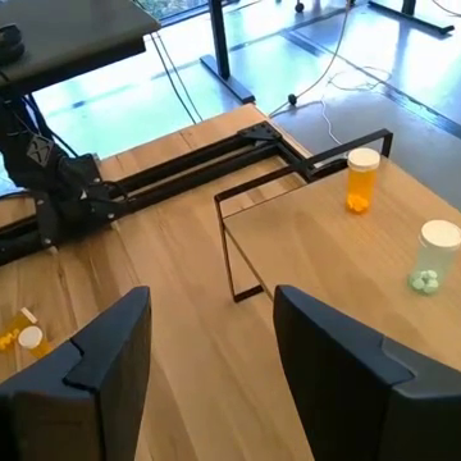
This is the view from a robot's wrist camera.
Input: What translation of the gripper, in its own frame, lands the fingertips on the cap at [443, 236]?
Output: Right by 17.8 cm, then down by 5.1 cm, then forward by 18.0 cm
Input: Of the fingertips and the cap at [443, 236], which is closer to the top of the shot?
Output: The cap at [443, 236]
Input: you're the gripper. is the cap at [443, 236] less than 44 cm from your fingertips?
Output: Yes
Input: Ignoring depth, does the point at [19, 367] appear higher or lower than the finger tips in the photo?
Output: Lower
